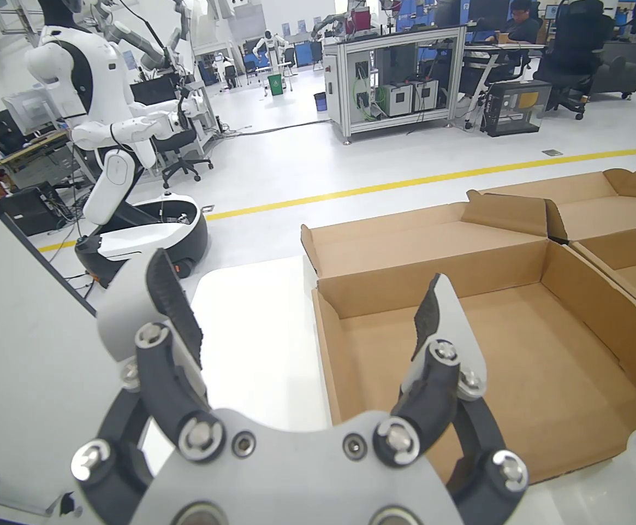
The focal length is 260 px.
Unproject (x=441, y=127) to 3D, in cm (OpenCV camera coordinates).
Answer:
(132.8, -144.5, 284.7)

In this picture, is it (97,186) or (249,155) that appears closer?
(97,186)

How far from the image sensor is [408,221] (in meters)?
0.568

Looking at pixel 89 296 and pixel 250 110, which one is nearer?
pixel 89 296

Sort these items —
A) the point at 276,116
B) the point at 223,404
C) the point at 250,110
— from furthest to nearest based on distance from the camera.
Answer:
the point at 250,110, the point at 276,116, the point at 223,404

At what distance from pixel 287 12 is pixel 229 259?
19.415 ft

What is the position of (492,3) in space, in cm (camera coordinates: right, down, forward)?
(156.1, -229.3, 218.8)

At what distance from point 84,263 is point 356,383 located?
5.766ft

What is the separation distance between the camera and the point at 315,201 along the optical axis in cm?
203.1

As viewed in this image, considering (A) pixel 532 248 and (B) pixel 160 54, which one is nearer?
(A) pixel 532 248

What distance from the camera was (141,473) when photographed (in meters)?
0.059

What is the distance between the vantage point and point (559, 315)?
12.80 inches

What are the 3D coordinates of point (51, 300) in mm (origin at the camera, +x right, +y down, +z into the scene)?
(-478, 69, 413)

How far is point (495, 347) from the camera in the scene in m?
0.307

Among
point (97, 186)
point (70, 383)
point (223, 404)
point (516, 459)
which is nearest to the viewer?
point (516, 459)

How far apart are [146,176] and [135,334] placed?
372.7cm

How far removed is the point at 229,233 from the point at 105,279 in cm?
81.4

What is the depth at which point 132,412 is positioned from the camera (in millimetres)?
70

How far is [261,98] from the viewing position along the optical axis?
16.351 feet

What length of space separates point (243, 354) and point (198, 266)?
1.446 meters

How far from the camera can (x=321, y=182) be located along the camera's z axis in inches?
89.51

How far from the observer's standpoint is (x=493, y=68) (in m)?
2.560

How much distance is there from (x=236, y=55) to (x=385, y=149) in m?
5.129
